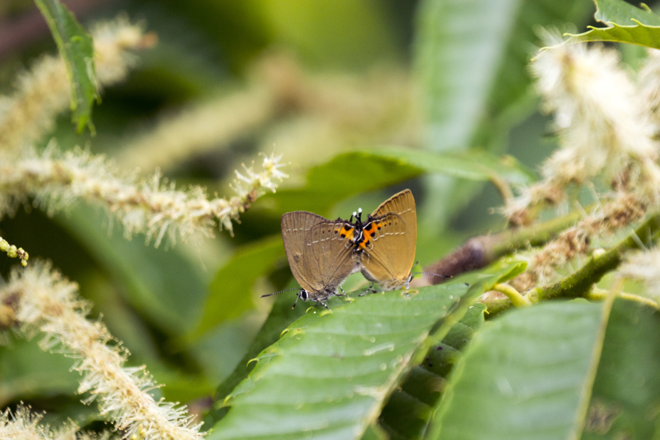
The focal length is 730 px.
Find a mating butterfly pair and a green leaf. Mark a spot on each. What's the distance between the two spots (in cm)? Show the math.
Mating butterfly pair: at (351, 247), depth ≈ 15.8 cm
Green leaf: at (388, 174), depth ≈ 16.9 cm
Difference across the image ≈ 1.9 cm
Depth difference = 16.9 - 15.8 = 1.1 cm
Distance = sqrt(difference across the image^2 + depth difference^2) = sqrt(1.9^2 + 1.1^2) = 2.2 cm
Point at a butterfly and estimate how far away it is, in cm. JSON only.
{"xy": [388, 242], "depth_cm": 15.6}
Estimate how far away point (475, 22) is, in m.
0.223
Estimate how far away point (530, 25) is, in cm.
22.1
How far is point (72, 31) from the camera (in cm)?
13.8
